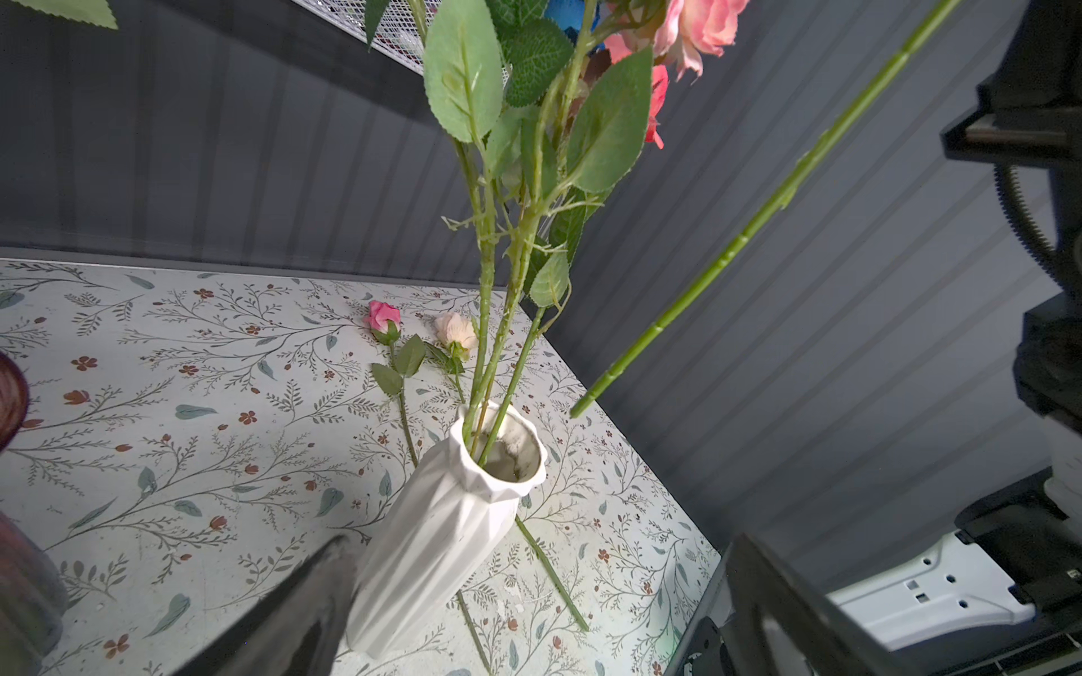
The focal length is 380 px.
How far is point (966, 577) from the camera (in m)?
0.339
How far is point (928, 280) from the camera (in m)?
0.547
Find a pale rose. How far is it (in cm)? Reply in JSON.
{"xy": [452, 325], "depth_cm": 66.9}
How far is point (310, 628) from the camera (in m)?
0.077
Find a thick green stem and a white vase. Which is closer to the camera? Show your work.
Thick green stem: at (568, 601), depth ≈ 46.3 cm
White vase: at (448, 519), depth ≈ 24.0 cm
Compare the depths: 24.0 < 46.3
Answer: white vase
